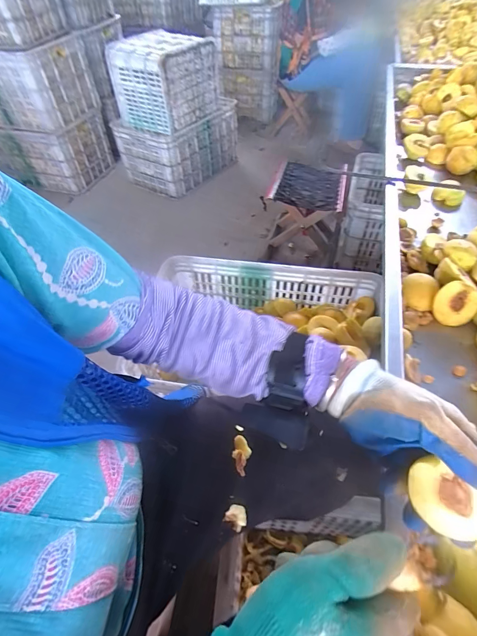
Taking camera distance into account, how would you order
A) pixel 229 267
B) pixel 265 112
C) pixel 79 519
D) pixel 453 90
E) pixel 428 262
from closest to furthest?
pixel 79 519 < pixel 428 262 < pixel 229 267 < pixel 453 90 < pixel 265 112

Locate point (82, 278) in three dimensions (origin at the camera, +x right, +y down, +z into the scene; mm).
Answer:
(-116, -29, 245)

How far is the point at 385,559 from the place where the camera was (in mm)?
194

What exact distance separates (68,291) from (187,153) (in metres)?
1.385

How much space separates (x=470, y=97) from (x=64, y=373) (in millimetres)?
1197

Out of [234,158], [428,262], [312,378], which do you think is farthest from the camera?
[234,158]

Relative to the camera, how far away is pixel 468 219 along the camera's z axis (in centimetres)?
76.8

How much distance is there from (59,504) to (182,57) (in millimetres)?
1521

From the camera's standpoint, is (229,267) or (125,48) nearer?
(229,267)

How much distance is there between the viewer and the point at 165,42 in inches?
51.21

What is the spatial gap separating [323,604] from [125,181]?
183.3 cm

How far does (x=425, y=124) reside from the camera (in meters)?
0.948

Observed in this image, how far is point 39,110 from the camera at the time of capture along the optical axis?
1.334 meters

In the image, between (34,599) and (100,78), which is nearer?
(34,599)

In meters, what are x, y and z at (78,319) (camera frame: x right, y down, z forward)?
(-0.121, 0.001, 0.249)

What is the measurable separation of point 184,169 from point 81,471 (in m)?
1.447

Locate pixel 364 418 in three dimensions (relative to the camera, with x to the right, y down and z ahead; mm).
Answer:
(104, 83, 272)

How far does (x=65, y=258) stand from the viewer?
0.762ft

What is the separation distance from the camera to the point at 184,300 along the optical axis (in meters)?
0.330

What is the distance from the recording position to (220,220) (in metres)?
1.482

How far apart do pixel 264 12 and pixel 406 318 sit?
196.2cm

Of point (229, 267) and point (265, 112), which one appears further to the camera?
point (265, 112)

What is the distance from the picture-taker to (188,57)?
1256mm
